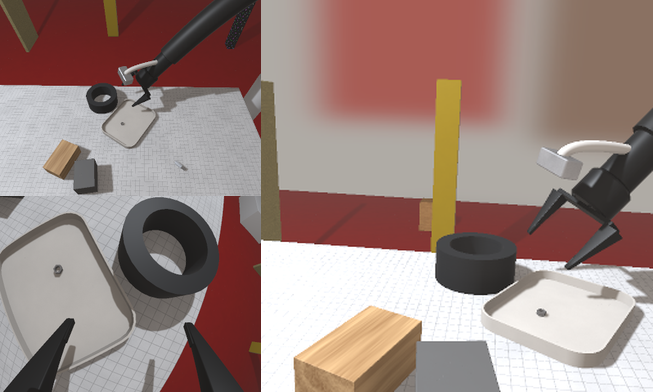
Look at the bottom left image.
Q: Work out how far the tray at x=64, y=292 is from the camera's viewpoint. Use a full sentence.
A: Measured from the camera, the tray at x=64, y=292 is 5.7 inches away.
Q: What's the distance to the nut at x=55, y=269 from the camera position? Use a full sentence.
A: In this image, the depth of the nut at x=55, y=269 is roughly 5.7 inches.
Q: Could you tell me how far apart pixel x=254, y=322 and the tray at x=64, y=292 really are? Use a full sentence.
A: The distance separating pixel x=254, y=322 and the tray at x=64, y=292 is roughly 88.4 inches.
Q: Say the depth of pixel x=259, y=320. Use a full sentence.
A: Judging by eye, pixel x=259, y=320 is 56.1 inches from the camera.
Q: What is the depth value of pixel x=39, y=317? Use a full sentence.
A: The distance between the lens and pixel x=39, y=317 is 5.4 inches.
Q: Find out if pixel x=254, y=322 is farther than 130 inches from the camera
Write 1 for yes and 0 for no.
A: 0
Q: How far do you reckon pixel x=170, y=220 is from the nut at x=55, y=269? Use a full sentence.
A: The distance from pixel x=170, y=220 to the nut at x=55, y=269 is 5.9 inches.
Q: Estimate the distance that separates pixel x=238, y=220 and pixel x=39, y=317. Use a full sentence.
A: Between pixel x=238, y=220 and pixel x=39, y=317, the distance is 103.1 inches.
